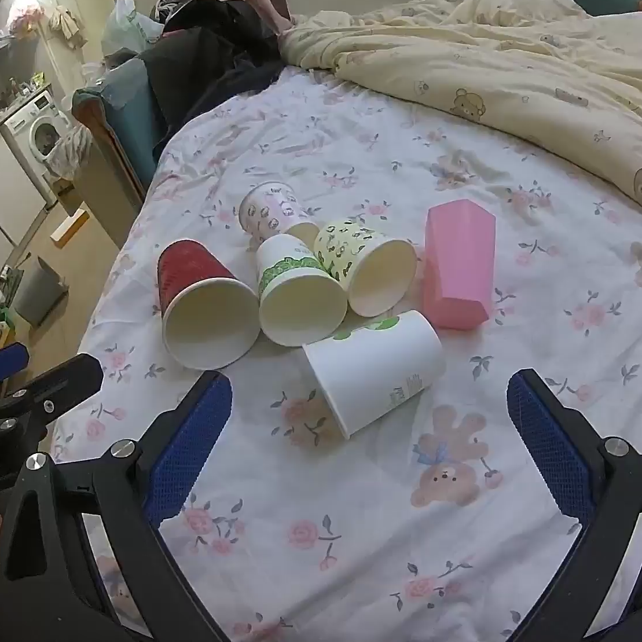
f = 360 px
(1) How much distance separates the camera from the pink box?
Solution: Around 10.5 inches.
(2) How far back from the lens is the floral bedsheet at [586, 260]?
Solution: Roughly 11.7 inches.
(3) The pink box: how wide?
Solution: Probably around 2.3 inches.
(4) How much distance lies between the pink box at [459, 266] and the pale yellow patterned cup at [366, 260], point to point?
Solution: Just about 2.8 inches.
